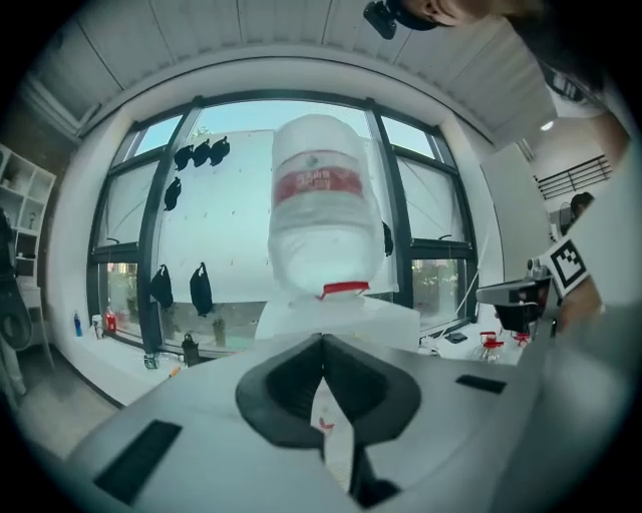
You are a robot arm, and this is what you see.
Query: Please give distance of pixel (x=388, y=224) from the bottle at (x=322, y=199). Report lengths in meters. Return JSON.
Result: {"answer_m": 0.862}
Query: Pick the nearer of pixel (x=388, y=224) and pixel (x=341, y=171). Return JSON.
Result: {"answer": "pixel (x=341, y=171)"}
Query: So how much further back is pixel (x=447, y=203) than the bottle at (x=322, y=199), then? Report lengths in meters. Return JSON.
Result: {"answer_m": 0.785}
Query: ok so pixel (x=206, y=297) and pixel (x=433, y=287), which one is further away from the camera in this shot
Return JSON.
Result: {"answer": "pixel (x=433, y=287)"}
